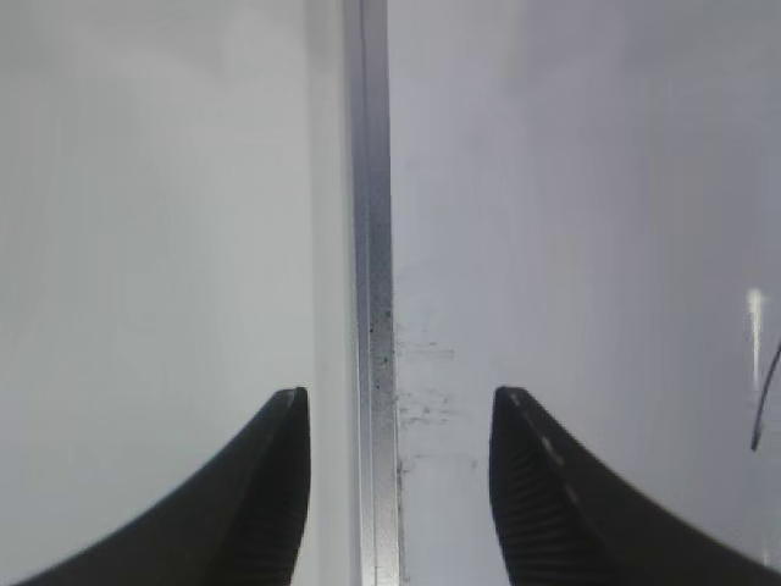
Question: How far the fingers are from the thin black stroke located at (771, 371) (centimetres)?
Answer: 25.8 cm

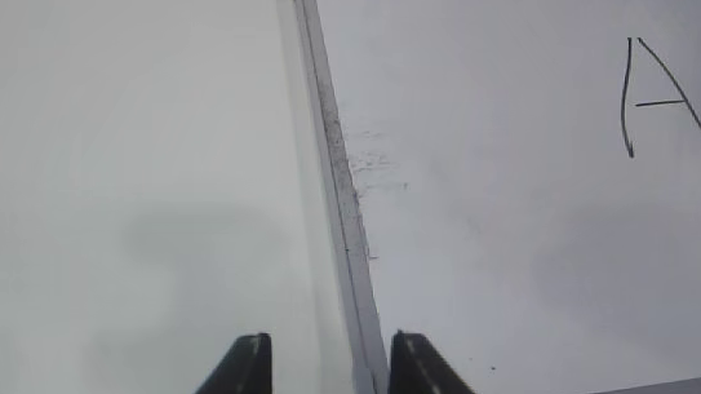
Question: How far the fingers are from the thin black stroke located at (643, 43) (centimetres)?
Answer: 44.1 cm

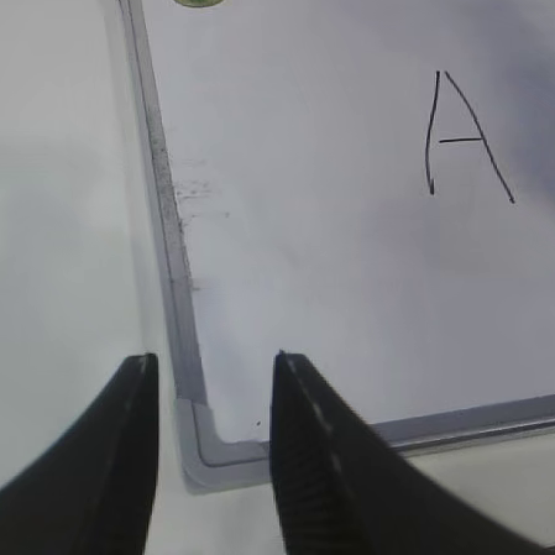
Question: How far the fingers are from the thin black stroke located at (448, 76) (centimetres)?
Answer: 43.3 cm

